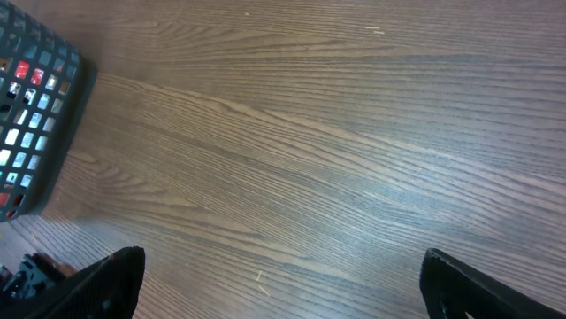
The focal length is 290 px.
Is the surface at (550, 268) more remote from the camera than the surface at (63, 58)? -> No
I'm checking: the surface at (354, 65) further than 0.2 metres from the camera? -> Yes
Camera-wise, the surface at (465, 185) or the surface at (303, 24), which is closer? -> The surface at (465, 185)
